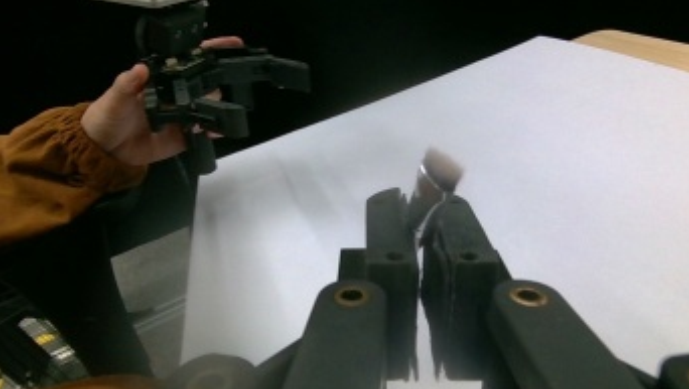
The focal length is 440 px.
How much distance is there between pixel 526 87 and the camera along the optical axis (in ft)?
1.556

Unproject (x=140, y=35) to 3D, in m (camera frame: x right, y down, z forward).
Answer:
(-0.161, -0.126, 0.357)

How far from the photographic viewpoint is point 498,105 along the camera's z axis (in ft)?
1.512

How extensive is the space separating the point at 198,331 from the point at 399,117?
0.318m

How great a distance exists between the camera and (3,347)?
1.271 metres

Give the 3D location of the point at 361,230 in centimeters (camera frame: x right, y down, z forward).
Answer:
(1.5, 3.0, 35.7)

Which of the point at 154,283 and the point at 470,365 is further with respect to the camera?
the point at 154,283

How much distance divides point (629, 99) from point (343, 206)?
0.285m

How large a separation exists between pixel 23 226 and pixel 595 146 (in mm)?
490

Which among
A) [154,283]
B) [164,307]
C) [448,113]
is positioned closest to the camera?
[448,113]

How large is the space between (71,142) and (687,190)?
474 millimetres

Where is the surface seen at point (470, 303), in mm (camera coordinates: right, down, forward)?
(23, 20, 78)

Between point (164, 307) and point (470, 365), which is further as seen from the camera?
point (164, 307)

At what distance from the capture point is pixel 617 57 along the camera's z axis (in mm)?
464

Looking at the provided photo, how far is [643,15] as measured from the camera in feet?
3.339

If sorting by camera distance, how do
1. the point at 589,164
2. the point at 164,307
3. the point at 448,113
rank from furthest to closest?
the point at 164,307, the point at 448,113, the point at 589,164

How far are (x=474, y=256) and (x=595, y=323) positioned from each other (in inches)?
7.65

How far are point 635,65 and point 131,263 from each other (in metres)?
1.764

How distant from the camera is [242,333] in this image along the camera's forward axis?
0.307 meters

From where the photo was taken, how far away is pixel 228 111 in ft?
1.011

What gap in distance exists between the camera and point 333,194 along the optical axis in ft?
1.374

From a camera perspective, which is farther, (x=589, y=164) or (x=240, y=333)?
(x=589, y=164)

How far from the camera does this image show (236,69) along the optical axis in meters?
0.388
